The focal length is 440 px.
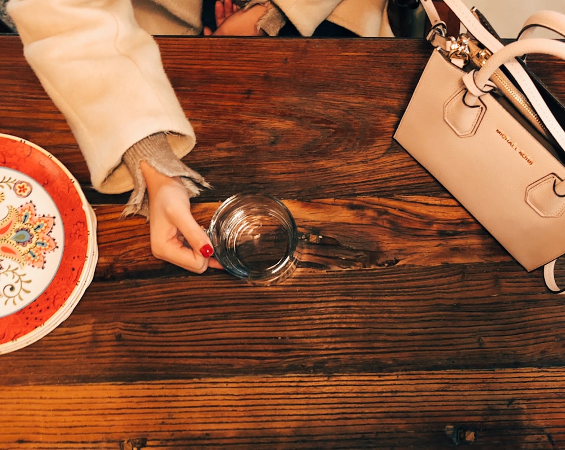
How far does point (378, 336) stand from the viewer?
0.61 metres

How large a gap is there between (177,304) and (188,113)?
30 centimetres

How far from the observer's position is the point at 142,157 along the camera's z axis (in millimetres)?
641

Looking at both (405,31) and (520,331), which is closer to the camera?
(520,331)

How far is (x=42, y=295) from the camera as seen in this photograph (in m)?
0.61

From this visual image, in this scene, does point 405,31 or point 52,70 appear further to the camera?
point 405,31

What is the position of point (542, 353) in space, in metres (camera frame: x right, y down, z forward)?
(0.35, 0.17, 0.60)

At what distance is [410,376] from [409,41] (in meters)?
0.52

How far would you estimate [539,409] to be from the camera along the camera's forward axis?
0.58m

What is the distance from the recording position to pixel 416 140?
2.13 feet

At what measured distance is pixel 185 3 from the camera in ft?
2.75

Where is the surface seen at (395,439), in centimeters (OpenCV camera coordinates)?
(15, 28, 57)

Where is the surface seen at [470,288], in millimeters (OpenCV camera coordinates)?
(265, 90, 624)

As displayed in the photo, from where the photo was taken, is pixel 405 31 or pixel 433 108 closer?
pixel 433 108

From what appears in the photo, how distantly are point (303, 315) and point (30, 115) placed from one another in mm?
535

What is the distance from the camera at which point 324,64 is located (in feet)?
2.35

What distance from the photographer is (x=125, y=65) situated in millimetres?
644

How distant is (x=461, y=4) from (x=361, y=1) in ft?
1.03

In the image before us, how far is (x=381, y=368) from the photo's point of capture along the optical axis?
1.95 ft

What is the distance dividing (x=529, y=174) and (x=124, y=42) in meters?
0.58

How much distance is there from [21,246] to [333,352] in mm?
461
